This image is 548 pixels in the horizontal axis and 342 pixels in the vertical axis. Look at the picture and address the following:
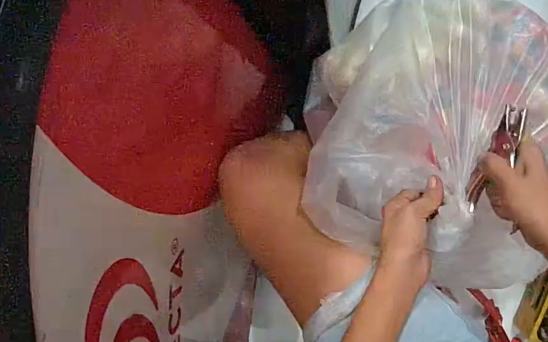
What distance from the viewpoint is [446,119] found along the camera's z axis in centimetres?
39.2

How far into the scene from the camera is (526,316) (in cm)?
76.6

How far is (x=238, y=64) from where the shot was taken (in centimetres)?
51.2

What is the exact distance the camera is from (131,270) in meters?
0.286

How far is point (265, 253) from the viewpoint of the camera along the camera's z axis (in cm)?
42.5

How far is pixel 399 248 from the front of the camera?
330 millimetres

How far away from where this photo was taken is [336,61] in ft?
1.710

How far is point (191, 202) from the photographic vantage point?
1.609 ft
